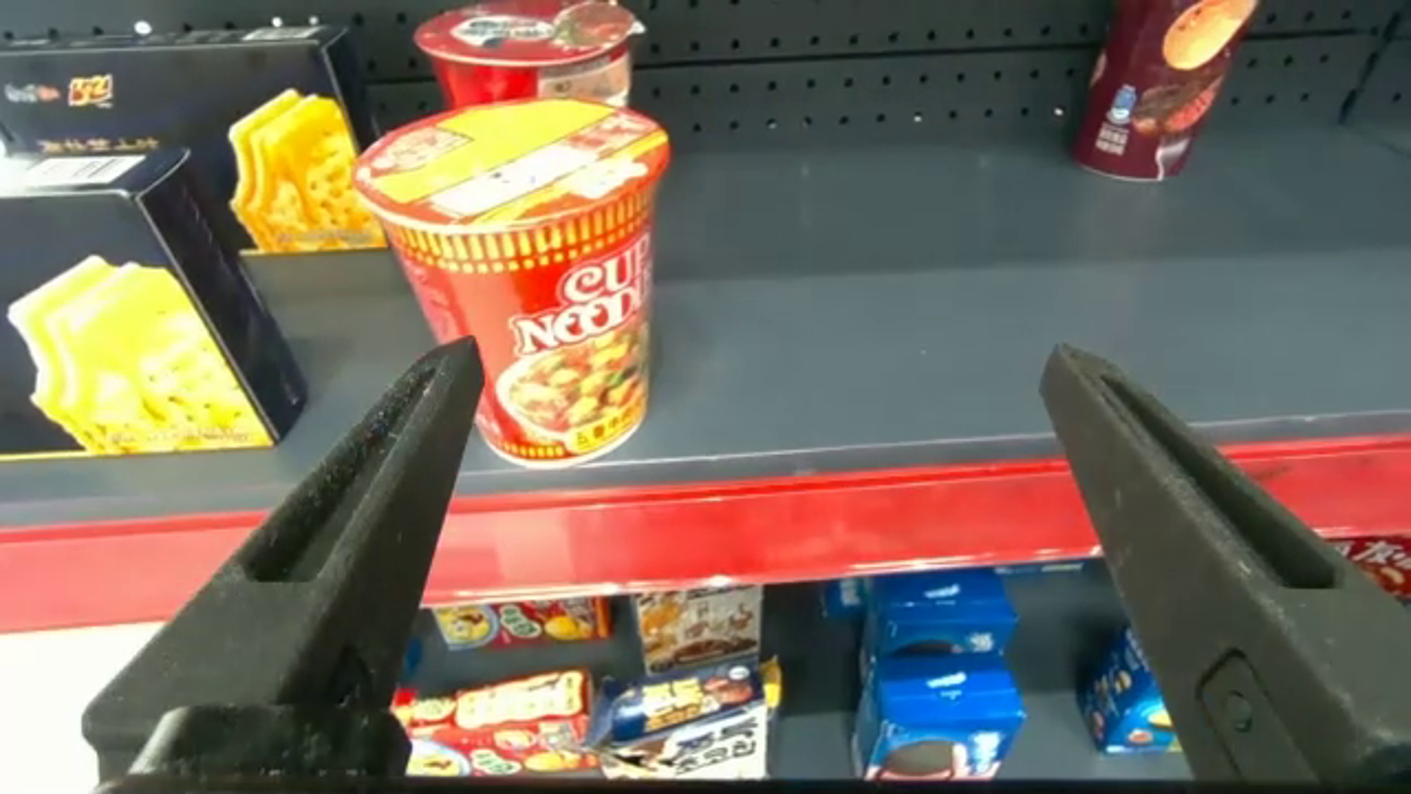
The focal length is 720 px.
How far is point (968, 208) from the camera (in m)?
0.408
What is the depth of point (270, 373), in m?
0.281
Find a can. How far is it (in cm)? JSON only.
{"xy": [508, 188], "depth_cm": 21.4}
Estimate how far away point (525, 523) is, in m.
0.274
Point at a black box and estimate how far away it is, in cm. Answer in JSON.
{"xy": [148, 367], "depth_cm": 25.7}
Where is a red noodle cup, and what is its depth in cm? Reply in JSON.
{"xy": [512, 47], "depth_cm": 31.5}
